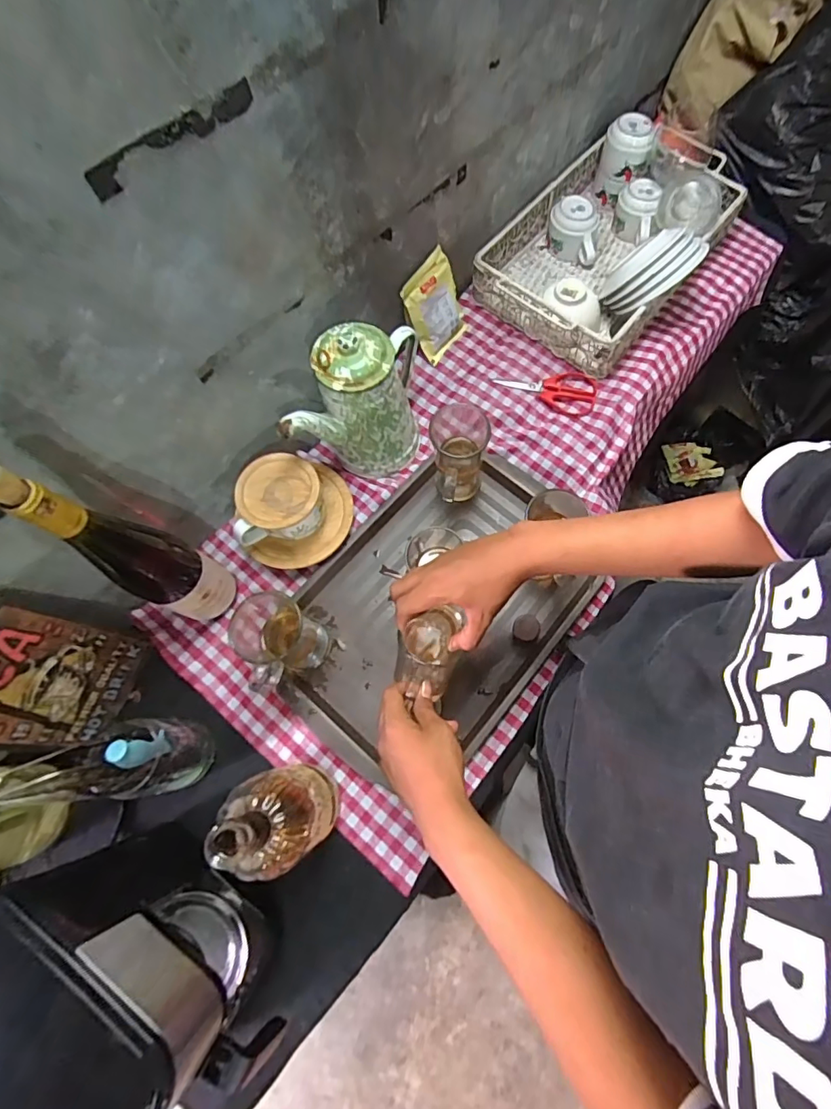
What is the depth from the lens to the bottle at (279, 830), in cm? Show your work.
Opposite edges: (214, 871), (324, 773)
Real size parallel to the image plane: about 14.6 cm
Apparent size = sqrt((324 - 214)^2 + (871 - 773)^2) = 147 px
Focal length: about 510 px
Distance from the camera = focal length * real size / apparent size = 510 * 14.6 / 147 = 50.7 cm
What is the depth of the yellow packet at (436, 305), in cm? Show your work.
Opposite edges: (440, 247), (431, 363)
Real size parallel to the image plane: about 17.4 cm
Apparent size = sqrt((440 - 431)^2 + (363 - 247)^2) = 116 px
Distance from the camera = focal length * real size / apparent size = 510 * 17.4 / 116 = 76.5 cm
